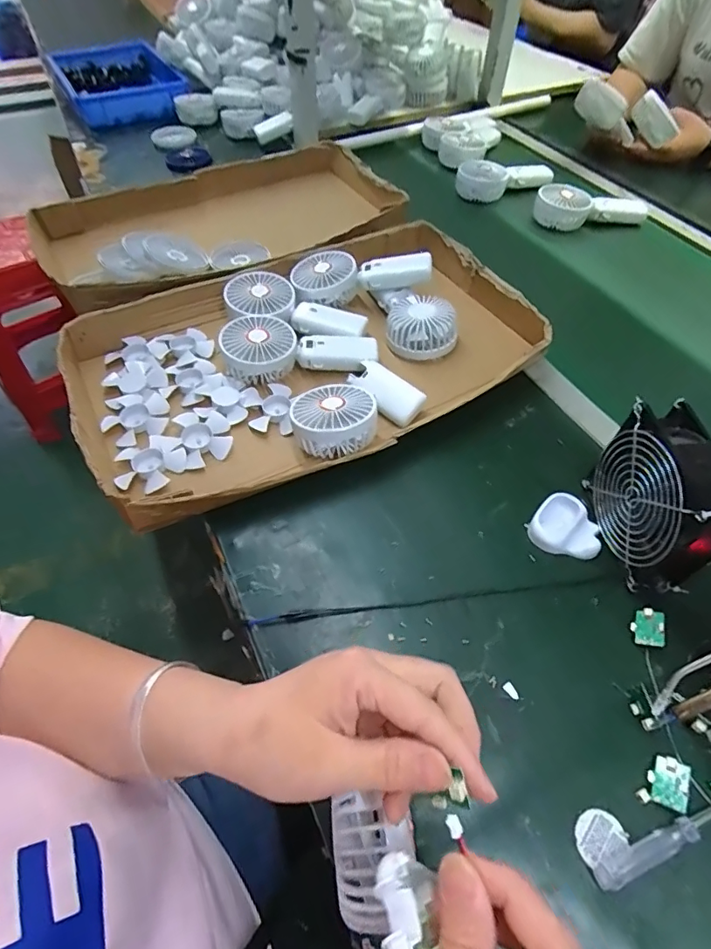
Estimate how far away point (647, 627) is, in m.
0.398
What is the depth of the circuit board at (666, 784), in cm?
33.5
